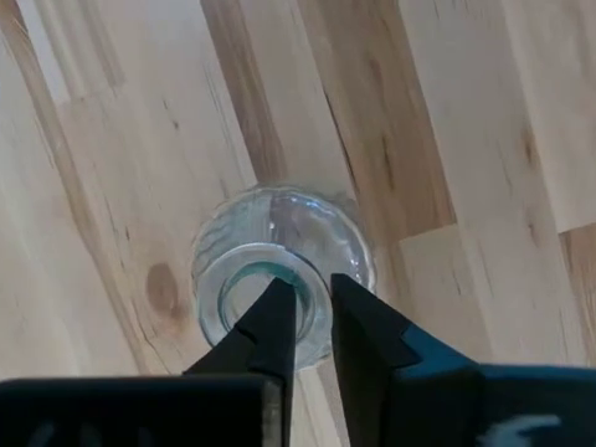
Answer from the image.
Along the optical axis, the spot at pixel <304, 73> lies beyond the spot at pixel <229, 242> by 8.1 centimeters.
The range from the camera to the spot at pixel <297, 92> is 19.6 centimeters.
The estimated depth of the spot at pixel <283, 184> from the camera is 20.0 centimeters.
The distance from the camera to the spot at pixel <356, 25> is 19.2 centimeters.
